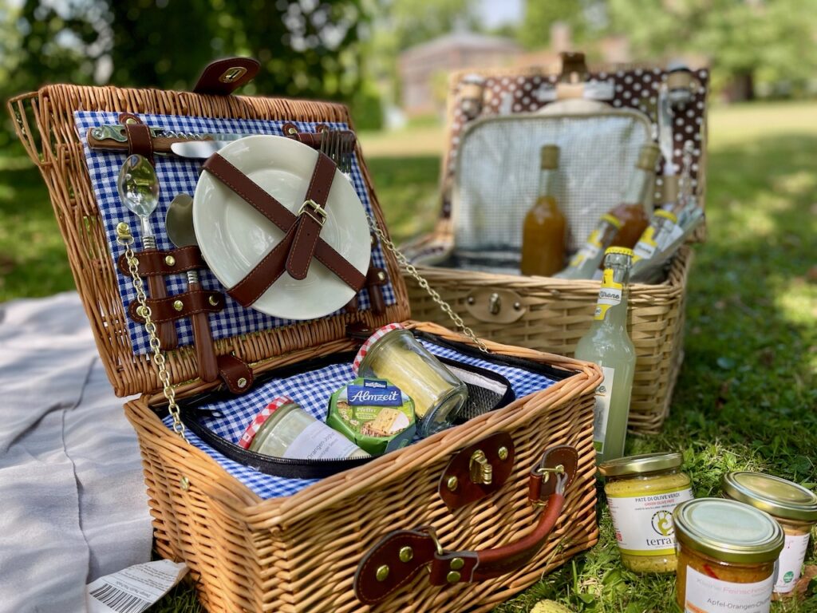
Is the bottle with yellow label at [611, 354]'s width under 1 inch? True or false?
False
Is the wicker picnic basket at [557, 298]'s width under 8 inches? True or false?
False
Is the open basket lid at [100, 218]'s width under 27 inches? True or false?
True
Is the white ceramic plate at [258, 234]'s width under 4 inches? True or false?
False
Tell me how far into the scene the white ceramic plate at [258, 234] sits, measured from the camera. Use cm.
Roughly 100.2 centimeters from the viewpoint.
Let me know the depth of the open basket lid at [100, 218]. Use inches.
About 36.4 inches from the camera.
